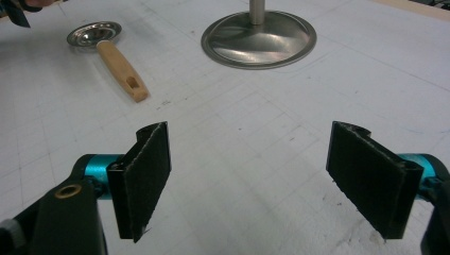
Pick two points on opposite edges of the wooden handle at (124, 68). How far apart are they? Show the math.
Actual span ~ 2.1 cm
Edge pixels: (114, 76), (130, 64)
Apparent span = sqrt((130 - 114)**2 + (76 - 64)**2) = 20 px
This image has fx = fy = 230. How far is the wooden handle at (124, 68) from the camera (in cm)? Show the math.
Distance = focal length * actual span / apparent span = 230 * 2.1 / 20 = 24.1 cm
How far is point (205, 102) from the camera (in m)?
0.229
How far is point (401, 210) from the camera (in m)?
0.066
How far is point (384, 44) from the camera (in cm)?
26.5
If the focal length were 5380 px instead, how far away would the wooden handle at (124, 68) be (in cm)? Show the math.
Distance = focal length * actual span / apparent span = 5380 * 2.1 / 20 = 564.9 cm
